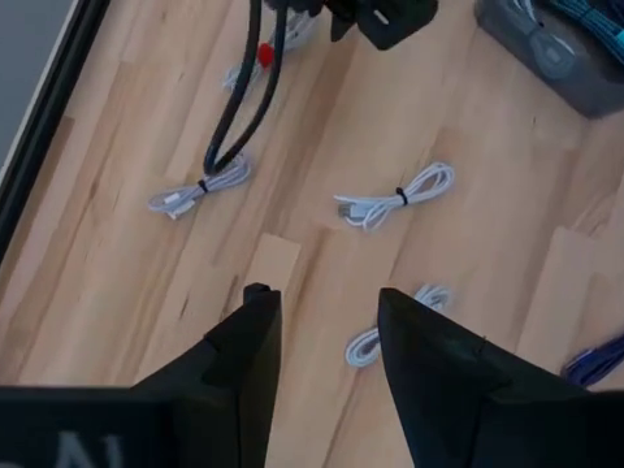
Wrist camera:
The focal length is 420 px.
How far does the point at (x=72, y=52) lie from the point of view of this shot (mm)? Roughly 449 mm.
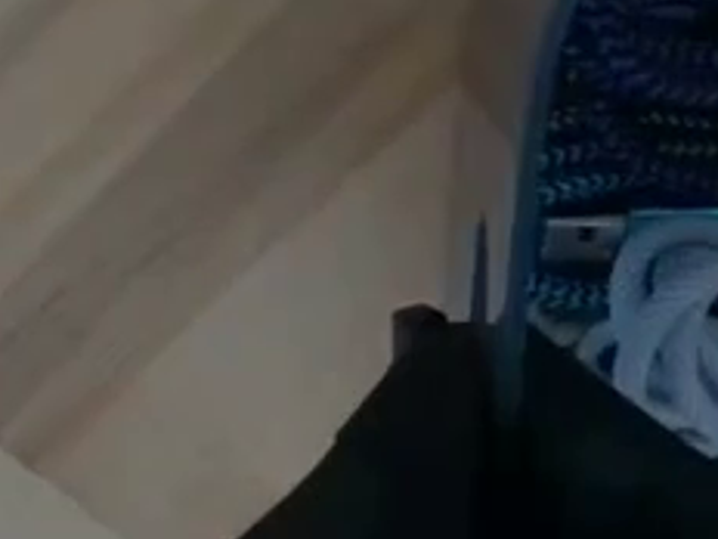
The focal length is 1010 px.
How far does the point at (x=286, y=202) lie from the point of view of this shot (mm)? Roughly 161 mm.
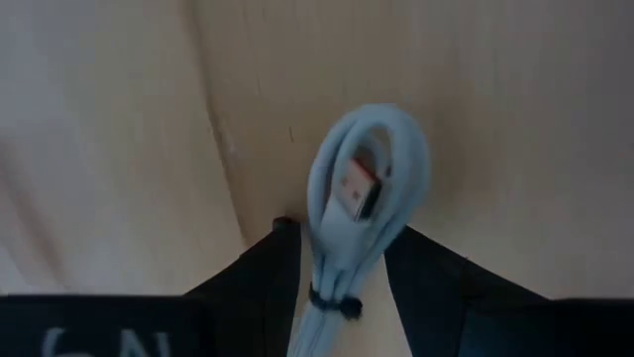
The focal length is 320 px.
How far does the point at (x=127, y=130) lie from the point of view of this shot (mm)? Roughly 108 mm.
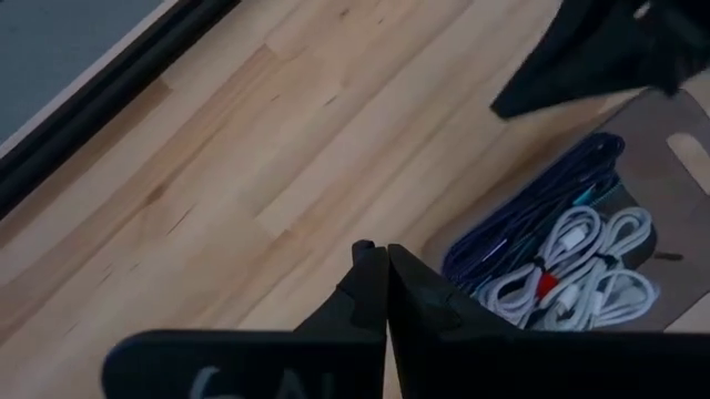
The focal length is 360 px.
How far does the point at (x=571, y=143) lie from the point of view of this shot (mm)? Roughly 300 mm.
